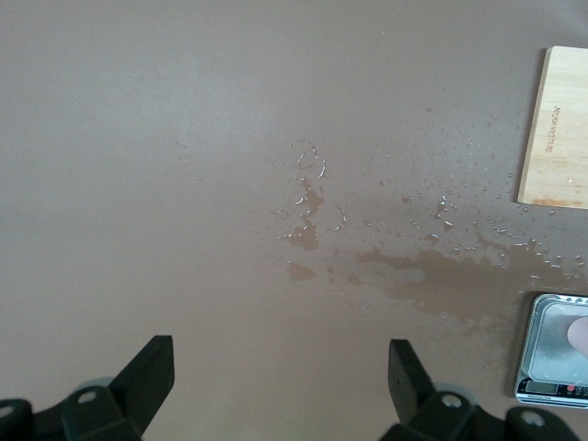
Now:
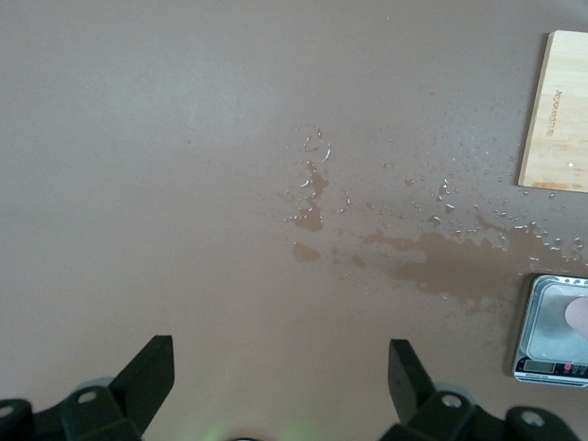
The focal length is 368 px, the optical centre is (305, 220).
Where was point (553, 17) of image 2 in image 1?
[550, 32]
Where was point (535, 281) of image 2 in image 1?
[536, 300]
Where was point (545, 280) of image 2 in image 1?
[547, 299]
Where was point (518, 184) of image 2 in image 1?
[517, 200]
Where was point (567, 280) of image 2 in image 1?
[569, 299]
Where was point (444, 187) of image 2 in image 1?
[442, 204]
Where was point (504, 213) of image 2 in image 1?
[503, 230]
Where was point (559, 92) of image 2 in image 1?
[557, 108]
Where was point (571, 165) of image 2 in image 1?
[571, 181]
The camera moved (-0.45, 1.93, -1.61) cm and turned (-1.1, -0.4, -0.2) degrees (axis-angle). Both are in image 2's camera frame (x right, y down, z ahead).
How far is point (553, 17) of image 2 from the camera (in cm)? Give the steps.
Match in image 1: (550, 32)
Lens distortion: small
Corrected for the turn = (550, 32) rotated by (1.1, 0.4, 0.2) degrees = (557, 23)
Shift in y = 23 - 17 = 6 px, too small to triangulate
Depth ≈ 56.4 cm
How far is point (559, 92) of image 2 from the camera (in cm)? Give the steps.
Match in image 1: (557, 108)
Lens distortion: small
Corrected for the turn = (557, 108) rotated by (1.1, 0.4, 0.2) degrees = (563, 101)
Shift in y = 101 - 92 = 9 px, too small to triangulate
Depth ≈ 57.2 cm
